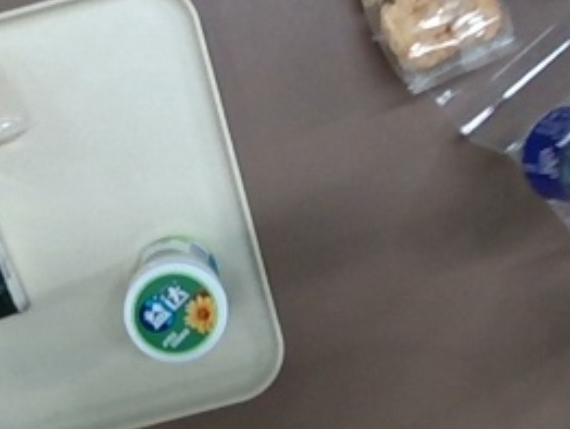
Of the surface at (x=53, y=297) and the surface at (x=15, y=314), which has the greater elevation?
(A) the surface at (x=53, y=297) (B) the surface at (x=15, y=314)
B

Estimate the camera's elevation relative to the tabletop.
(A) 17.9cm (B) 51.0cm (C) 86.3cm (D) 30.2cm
B

